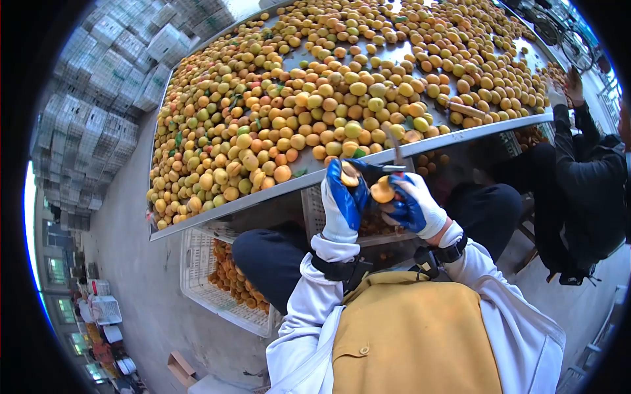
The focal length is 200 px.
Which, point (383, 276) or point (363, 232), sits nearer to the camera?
point (383, 276)

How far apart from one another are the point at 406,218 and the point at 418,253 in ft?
0.233

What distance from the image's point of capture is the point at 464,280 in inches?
11.87

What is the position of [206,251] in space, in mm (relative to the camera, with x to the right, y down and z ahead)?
(-650, 271, 875)

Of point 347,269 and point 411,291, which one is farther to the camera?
point 347,269

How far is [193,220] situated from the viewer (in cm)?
51.0

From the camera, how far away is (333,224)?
32.3cm

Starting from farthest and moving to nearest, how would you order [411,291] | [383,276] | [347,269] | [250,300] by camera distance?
1. [250,300]
2. [383,276]
3. [347,269]
4. [411,291]

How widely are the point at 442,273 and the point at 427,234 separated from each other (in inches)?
5.15

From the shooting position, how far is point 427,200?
1.001 feet

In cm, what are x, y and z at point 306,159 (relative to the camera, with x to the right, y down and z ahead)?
(-6.8, -10.3, 52.7)

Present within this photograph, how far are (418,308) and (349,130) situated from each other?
1.280ft

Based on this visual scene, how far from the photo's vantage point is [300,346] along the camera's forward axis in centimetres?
25.7

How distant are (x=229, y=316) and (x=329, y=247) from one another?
0.663 metres

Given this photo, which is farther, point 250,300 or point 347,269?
point 250,300

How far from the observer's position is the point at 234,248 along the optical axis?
0.419 metres

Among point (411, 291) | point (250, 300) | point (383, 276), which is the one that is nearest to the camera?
point (411, 291)

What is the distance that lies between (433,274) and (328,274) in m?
0.201

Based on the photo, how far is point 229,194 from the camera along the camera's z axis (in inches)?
20.17

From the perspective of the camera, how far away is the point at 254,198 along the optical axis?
48.1 centimetres

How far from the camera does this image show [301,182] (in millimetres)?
460

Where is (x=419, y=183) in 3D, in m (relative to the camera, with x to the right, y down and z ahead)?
(0.148, -0.025, 0.318)

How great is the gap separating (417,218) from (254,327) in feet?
2.422
